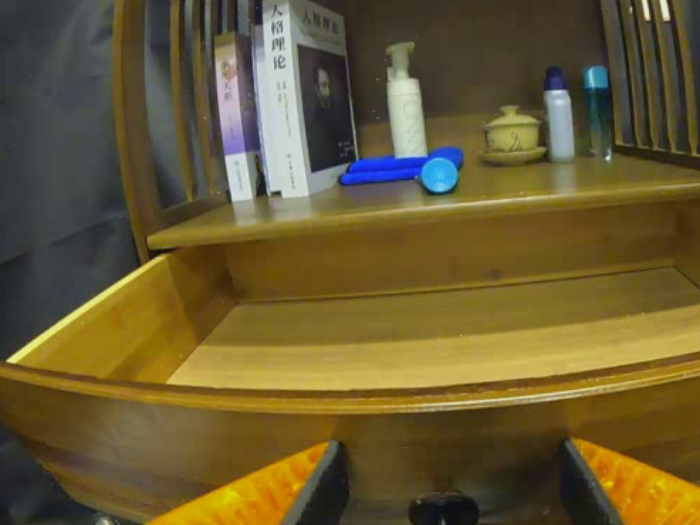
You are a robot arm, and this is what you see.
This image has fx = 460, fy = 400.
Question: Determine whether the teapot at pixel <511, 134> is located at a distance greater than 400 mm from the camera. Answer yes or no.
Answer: Yes.

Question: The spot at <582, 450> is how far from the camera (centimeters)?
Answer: 12.3 cm.

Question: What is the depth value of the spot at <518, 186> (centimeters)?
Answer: 37.8 cm.

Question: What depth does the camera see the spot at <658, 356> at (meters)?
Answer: 0.277 m.

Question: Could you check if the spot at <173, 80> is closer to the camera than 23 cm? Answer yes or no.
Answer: No.

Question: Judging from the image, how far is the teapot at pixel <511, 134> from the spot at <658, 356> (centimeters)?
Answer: 35.0 cm.

